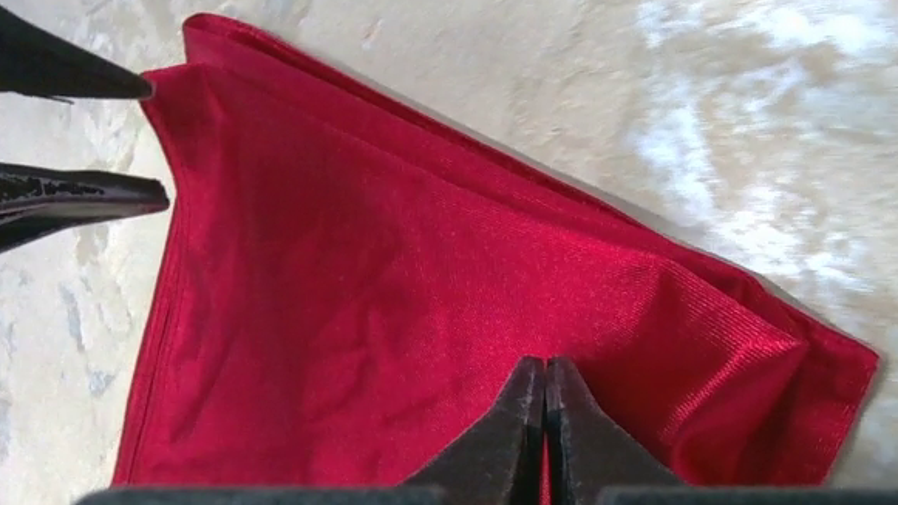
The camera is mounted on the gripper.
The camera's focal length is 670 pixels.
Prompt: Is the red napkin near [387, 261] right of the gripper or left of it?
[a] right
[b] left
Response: b

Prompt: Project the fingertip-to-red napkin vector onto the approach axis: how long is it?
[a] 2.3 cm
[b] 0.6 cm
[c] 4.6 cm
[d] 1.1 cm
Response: c

